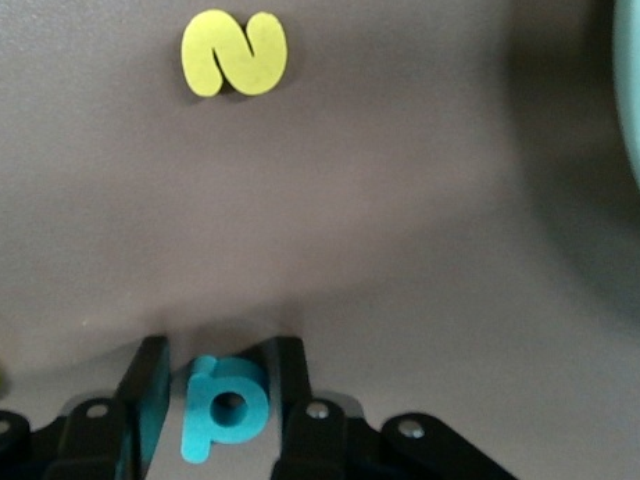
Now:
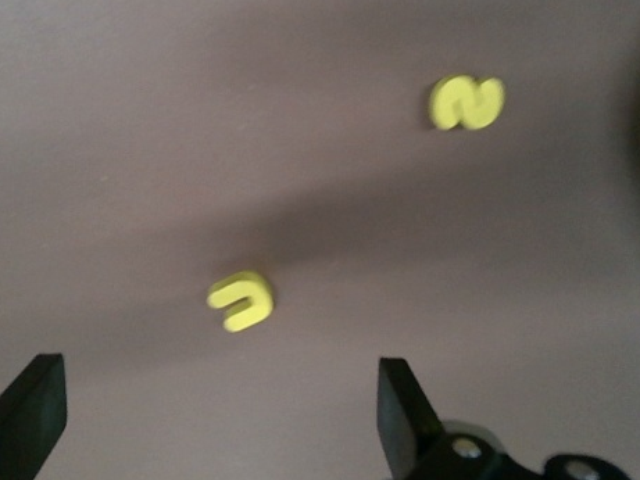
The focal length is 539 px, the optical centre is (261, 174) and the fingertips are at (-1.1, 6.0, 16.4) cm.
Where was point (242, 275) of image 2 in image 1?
out of view
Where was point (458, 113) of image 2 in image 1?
[220, 67]
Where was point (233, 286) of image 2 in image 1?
out of view
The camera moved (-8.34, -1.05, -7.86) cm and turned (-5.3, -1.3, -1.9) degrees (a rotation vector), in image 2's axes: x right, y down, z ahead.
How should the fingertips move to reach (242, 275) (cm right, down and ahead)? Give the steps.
In image 1: out of view, so can't triangulate
Estimated depth ≈ 23.6 cm
Right of the camera = (x - centre x) · depth / focal length = (242 - 261) · 23.6 / 539 = -0.8 cm
Down from the camera = (y - centre y) · depth / focal length = (275 - 174) · 23.6 / 539 = 4.4 cm
From the fingertips = (right, down, depth) - fingertips = (-0.8, 4.4, 23.6) - (-1.1, 6.0, 16.4) = (0.3, -1.6, 7.2) cm
Is that point where the fingertips would close? no
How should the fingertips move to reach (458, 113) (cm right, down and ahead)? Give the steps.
In image 1: (220, 67)
Lens distortion: small
Corrected for the turn = (220, 67) rotated by (5.3, 1.3, 1.9) degrees = (236, 13)
Disparity in x = 236 - 458 = -222 px
Pixels from centre = 236 - 261 = -25 px
Depth = (focal length · move right - pixels from centre · move ahead) / disparity = (539 · (-8.34) - (-25) · (-7.86)) / (-222) = (-4495.26 - 196.5) / (-222) = -4691.76 / (-222) = 21.1 cm
Right of the camera = (x - centre x) · depth / focal length = (458 - 261) · 21.1 / 539 = 7.7 cm
Down from the camera = (y - centre y) · depth / focal length = (113 - 174) · 21.1 / 539 = -2.4 cm
From the fingertips = (right, down, depth) - fingertips = (7.7, -2.4, 21.1) - (-1.1, 6.0, 16.4) = (8.8, -8.4, 4.7) cm
Is that point where the fingertips would close? no
